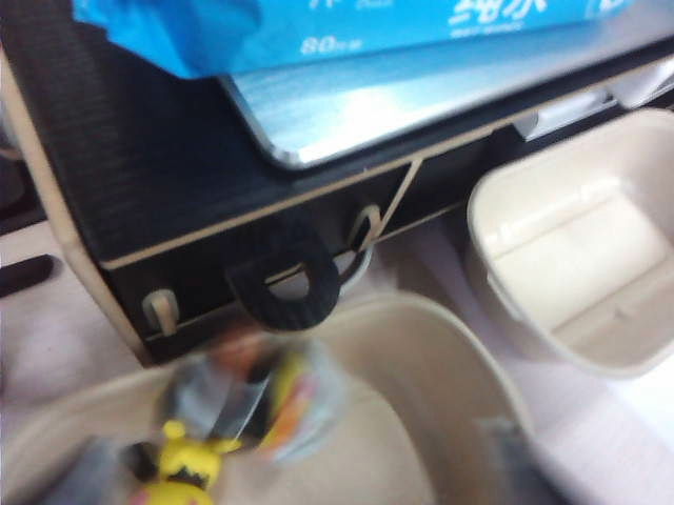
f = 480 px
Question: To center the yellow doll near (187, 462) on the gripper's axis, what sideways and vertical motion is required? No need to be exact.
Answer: left: 49 mm, down: 72 mm

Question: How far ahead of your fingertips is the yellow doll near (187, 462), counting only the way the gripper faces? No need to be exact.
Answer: around 51 mm

